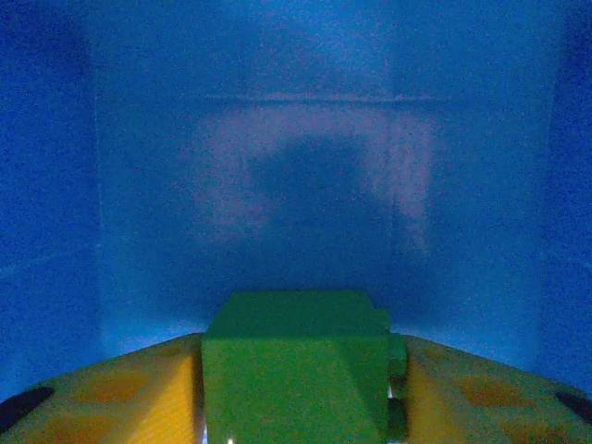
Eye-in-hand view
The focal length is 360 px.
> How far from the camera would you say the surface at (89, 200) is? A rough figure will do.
98 millimetres
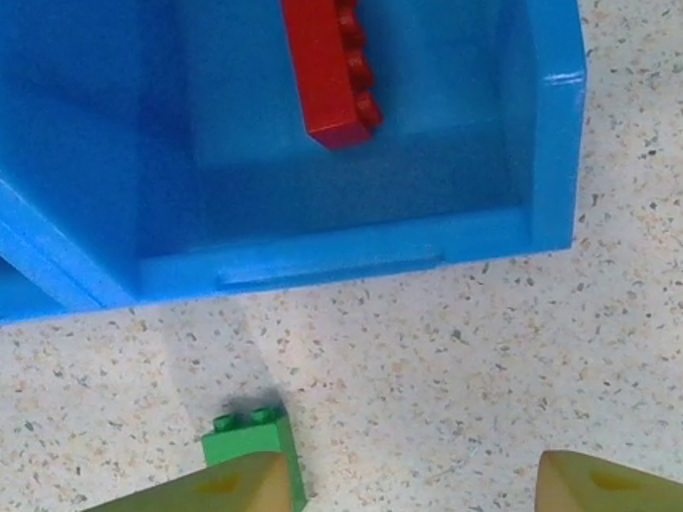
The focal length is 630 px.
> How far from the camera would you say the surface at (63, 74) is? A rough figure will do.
194 millimetres
